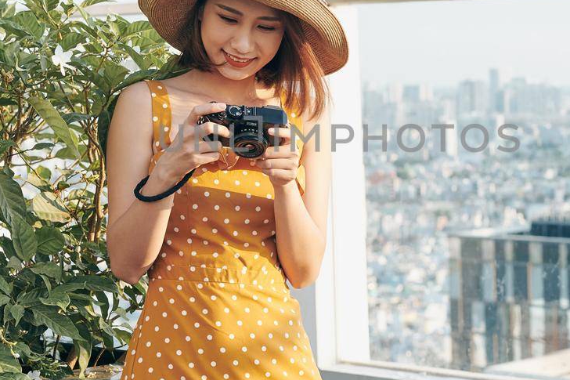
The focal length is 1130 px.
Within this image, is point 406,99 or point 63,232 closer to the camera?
point 63,232

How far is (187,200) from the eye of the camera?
2049 millimetres

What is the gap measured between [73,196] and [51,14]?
43cm

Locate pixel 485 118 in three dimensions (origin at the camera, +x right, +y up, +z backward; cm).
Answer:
(64, 23, -354)

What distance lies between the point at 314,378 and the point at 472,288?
4.55ft

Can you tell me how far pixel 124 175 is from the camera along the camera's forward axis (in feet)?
6.70

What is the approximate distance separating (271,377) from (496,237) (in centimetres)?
155

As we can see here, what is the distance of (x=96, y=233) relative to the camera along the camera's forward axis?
2.46 metres

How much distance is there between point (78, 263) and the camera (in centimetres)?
240

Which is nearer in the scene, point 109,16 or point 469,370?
point 109,16

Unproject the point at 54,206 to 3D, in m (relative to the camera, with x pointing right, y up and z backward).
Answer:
(-0.49, -0.03, -2.41)

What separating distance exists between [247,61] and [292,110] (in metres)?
0.16

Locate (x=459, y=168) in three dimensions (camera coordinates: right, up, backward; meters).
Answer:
(0.55, 0.07, -3.56)

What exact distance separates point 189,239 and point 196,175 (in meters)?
0.11

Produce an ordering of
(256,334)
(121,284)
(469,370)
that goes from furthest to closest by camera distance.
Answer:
(469,370), (121,284), (256,334)

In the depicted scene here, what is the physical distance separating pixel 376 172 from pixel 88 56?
1376 millimetres

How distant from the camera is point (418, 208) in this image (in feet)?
11.5

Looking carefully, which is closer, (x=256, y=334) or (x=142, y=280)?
(x=256, y=334)

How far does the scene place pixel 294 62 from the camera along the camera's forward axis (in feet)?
7.24

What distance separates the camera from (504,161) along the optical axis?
11.5 feet

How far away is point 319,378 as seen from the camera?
2.06 m

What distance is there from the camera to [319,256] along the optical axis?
2.10m

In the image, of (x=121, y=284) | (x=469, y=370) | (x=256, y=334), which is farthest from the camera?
(x=469, y=370)
